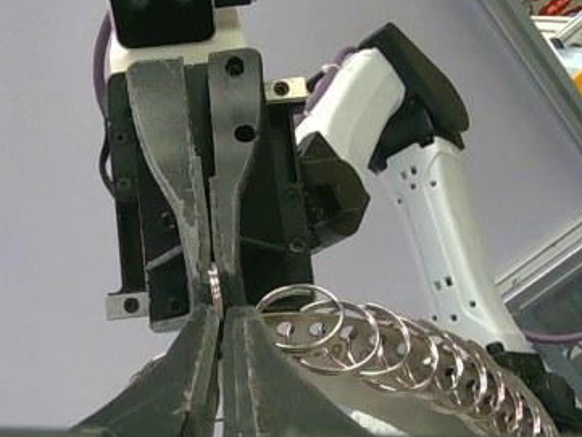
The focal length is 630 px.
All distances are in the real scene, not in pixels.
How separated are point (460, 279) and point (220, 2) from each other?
34.0cm

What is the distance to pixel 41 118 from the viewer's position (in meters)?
0.721

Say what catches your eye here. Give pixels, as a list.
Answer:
- keyring (392,344)

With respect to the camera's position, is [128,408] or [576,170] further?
[576,170]

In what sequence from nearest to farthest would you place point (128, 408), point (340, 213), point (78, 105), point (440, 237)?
1. point (128, 408)
2. point (340, 213)
3. point (440, 237)
4. point (78, 105)

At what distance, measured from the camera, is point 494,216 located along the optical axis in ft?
2.659

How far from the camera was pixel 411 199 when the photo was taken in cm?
55.8

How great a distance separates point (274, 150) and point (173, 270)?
6.7 centimetres

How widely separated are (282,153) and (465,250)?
1.035 ft

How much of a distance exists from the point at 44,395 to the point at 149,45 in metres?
0.712

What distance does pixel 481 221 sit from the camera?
2.664ft

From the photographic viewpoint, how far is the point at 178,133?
209 millimetres

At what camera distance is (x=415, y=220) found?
554 millimetres

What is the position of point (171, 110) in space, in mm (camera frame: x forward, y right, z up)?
(216, -41, 37)

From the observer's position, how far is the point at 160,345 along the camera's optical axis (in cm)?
82.0

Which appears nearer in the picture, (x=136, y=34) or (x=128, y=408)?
(x=128, y=408)

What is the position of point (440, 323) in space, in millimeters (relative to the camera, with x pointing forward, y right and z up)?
(521, 121, -86)

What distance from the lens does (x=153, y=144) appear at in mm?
205
